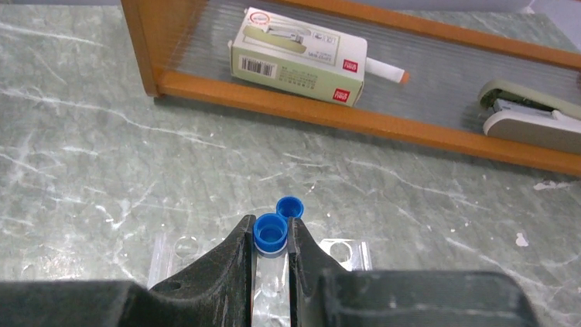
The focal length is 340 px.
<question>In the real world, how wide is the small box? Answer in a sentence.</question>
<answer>A gripper closing on the small box needs an opening of about 63 millimeters.</answer>
